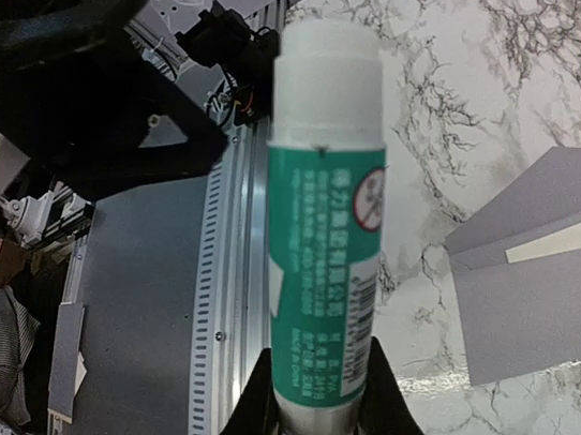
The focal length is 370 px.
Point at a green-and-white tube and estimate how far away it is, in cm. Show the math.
Pixel: (326, 182)
Endpoints: (270, 227), (380, 227)
Size in pixels = 380 - 270 = 110 px
Actual size: about 1.7 cm
Depth = focal length * actual size / size in pixels = 370 * 1.7 / 110 = 5.7 cm
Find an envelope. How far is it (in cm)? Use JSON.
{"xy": [554, 306], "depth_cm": 22.3}
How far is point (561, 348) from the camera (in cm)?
20.6
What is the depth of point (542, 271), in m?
0.241
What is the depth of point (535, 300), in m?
0.234
